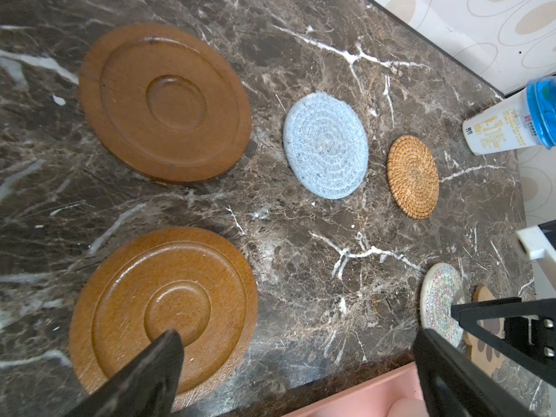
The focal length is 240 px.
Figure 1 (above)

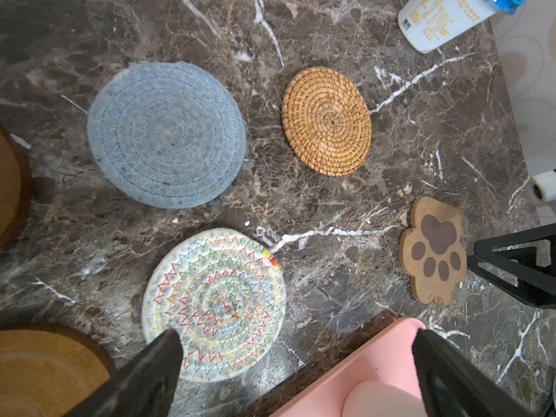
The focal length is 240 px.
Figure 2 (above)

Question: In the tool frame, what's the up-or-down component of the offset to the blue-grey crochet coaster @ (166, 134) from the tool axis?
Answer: Up by 5.6cm.

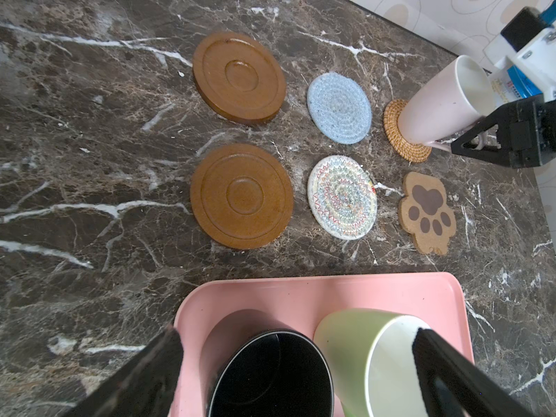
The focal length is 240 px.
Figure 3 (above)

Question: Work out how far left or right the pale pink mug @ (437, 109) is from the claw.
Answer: Right by 18.3cm.

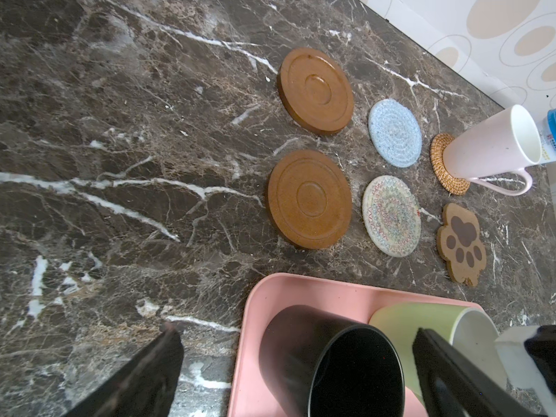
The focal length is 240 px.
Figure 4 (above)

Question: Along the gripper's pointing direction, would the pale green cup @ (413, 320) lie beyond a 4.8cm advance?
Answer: Yes.

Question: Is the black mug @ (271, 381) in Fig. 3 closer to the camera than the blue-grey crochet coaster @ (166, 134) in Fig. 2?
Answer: No.

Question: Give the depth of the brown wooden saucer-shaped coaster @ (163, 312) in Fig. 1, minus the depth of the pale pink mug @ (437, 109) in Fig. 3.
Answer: -15.3cm.

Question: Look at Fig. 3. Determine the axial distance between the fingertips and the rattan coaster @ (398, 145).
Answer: 31.2cm.

